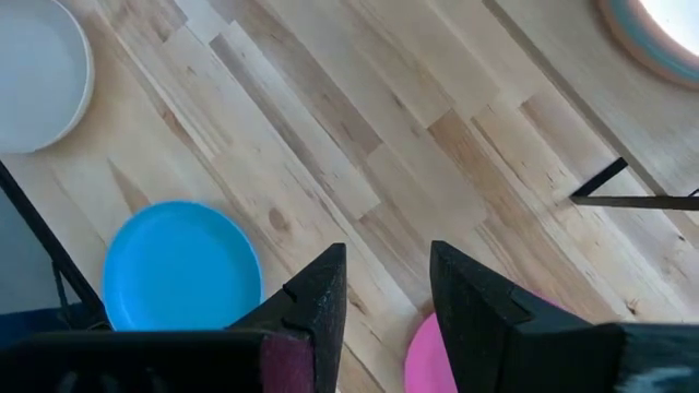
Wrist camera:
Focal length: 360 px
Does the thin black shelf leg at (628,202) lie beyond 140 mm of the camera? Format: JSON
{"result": true}
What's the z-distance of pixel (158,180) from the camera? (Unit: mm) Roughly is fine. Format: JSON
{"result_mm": 440}
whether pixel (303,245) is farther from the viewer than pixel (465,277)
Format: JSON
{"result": true}
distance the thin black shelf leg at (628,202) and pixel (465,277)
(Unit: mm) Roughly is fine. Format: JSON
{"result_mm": 282}
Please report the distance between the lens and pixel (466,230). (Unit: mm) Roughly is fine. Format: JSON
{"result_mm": 393}
